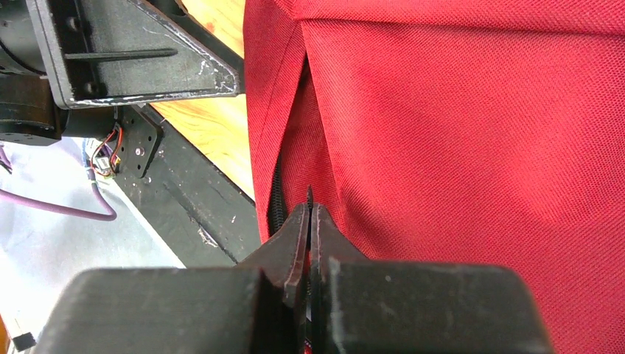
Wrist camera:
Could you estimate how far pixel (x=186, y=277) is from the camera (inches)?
1.3 in
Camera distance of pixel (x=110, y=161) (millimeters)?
415 mm
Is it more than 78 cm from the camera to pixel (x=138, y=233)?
no
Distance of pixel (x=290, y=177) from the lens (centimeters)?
19.8 cm
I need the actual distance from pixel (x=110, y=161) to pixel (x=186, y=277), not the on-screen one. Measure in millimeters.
456 mm
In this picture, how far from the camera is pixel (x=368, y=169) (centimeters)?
17.6 cm
